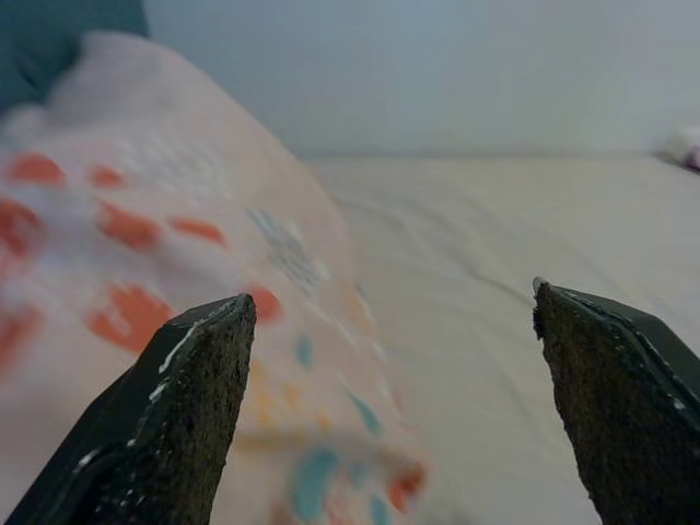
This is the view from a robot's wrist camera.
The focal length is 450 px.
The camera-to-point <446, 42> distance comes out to 834 millimeters.
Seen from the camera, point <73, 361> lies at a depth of 143 millimeters.
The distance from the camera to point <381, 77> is 848 millimeters.
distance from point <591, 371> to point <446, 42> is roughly 884 millimeters
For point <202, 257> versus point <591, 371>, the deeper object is point <202, 257>.
